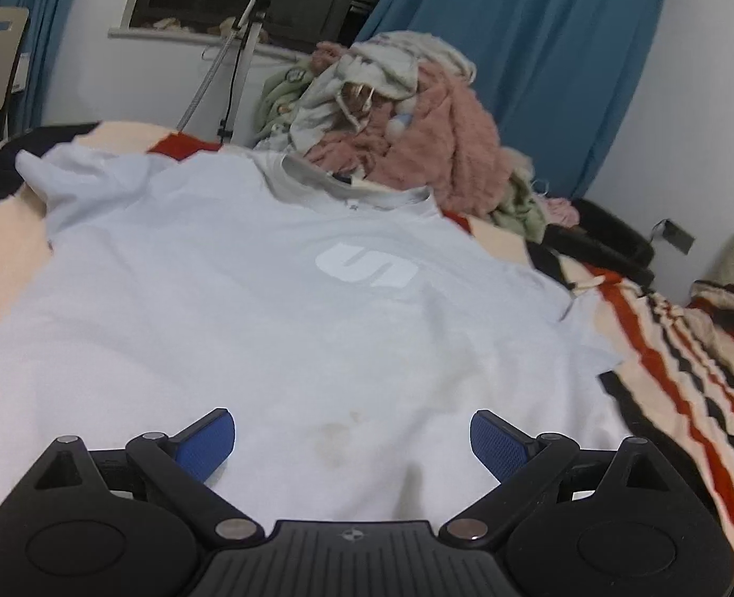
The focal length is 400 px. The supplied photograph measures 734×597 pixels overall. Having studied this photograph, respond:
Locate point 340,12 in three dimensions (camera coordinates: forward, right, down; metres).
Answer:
(1.347, -0.097, -1.221)

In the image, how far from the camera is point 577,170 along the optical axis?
179.4 cm

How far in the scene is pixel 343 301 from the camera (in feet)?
1.040

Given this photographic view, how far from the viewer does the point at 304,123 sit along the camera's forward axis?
1.100 m

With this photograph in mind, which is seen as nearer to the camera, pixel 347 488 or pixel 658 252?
pixel 347 488

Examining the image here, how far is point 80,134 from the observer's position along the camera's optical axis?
0.385m

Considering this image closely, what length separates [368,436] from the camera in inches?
8.29

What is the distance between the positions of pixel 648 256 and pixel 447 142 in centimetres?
111.7

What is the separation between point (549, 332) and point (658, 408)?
0.711 ft

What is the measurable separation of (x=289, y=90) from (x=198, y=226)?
109.1cm

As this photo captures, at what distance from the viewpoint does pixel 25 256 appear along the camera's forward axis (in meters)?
0.208

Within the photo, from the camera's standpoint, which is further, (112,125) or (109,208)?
(112,125)

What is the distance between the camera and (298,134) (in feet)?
3.612

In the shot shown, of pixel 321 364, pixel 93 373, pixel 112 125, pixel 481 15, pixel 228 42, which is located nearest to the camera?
pixel 93 373

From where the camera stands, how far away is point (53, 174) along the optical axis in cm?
24.2

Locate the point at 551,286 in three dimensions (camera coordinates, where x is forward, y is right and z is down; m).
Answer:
(0.566, 0.288, -0.021)

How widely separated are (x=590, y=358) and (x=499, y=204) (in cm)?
95.2
